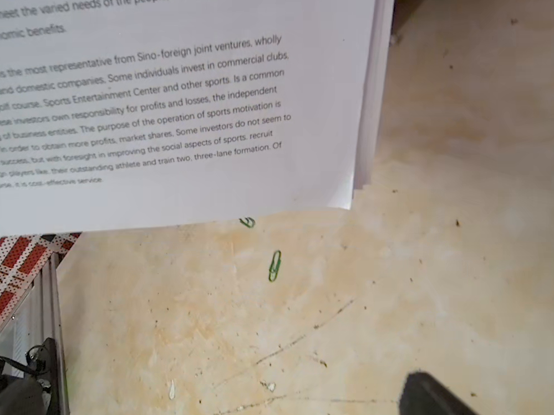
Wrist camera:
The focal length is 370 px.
The spot at pixel column 357, row 360 appears at a camera distance of 27.4cm.
Checking the spot at pixel column 327, row 290 against the spot at pixel column 231, row 82, the one with less depth is the spot at pixel column 231, row 82.
From the viewpoint of this photo, the spot at pixel column 500, row 85 is 30.5cm away.
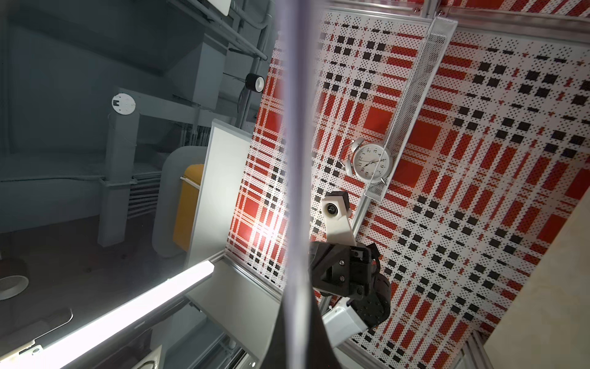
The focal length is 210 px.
The spot at pixel column 451, row 133 appears at a camera distance of 59.4cm.
Checking the spot at pixel column 61, row 255 against the spot at pixel column 172, row 49, the one with less depth is the spot at pixel column 61, row 255.
From the viewpoint of this photo, the spot at pixel column 178, row 58 is 243.9cm away.
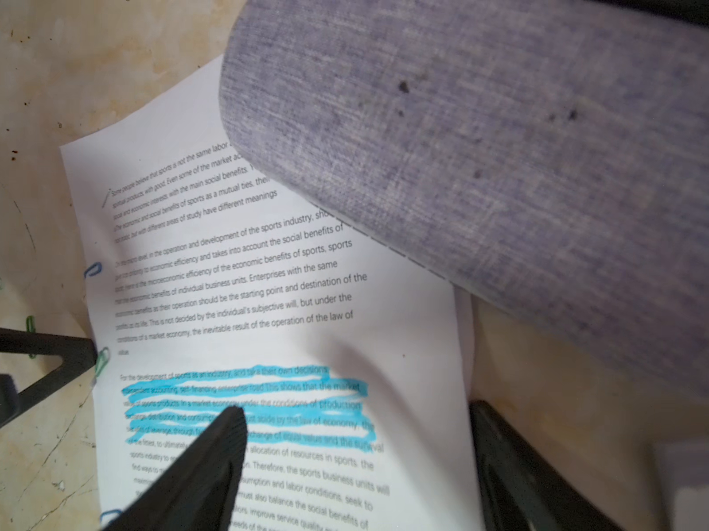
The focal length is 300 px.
The spot at pixel column 393, row 125 appears at a camera distance of 7.1cm.
Checking the spot at pixel column 141, row 127 against the spot at pixel column 502, row 246, the one with less depth is the spot at pixel column 502, row 246.
From the viewpoint of this photo, the spot at pixel column 685, row 473 is 8.0cm away.
